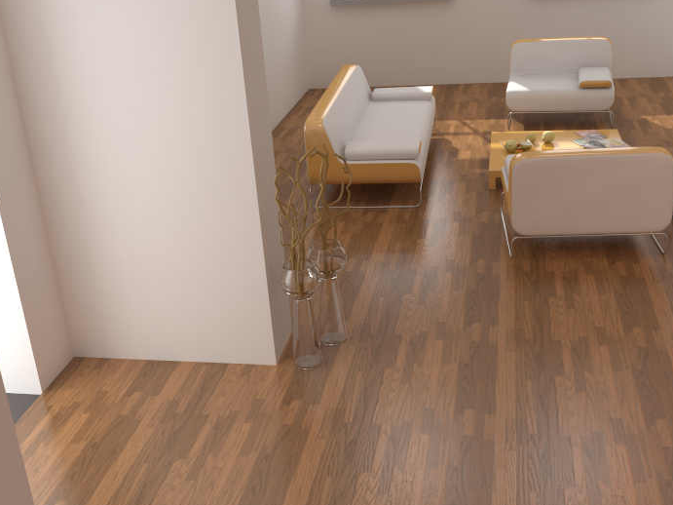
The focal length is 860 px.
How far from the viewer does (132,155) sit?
4.03m

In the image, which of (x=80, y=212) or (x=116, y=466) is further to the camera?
(x=80, y=212)

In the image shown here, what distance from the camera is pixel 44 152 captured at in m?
4.11

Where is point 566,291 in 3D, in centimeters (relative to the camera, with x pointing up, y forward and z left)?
(-22, 488, -128)

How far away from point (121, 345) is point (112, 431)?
66cm

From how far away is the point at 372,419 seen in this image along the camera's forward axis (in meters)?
3.88

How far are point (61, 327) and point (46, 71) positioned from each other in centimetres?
133

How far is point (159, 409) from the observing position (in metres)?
4.07

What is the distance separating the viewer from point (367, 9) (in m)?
9.41

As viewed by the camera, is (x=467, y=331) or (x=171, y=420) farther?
(x=467, y=331)

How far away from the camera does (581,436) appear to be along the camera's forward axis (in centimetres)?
368

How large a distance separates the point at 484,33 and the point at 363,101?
2500mm

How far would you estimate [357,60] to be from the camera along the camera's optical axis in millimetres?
9667

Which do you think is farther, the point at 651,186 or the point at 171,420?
the point at 651,186

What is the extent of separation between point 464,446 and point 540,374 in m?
0.67

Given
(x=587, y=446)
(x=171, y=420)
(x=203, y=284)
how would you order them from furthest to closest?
(x=203, y=284) → (x=171, y=420) → (x=587, y=446)

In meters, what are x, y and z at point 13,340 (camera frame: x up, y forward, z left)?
(-0.43, 4.17, 1.58)

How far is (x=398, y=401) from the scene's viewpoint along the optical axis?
400 centimetres

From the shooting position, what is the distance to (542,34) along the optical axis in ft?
30.2

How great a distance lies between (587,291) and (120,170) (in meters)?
2.63

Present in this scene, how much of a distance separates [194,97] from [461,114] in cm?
495

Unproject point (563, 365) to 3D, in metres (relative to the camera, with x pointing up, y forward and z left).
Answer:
(-0.54, 4.19, -1.08)

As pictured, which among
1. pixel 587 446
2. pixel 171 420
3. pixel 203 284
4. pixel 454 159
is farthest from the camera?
pixel 454 159
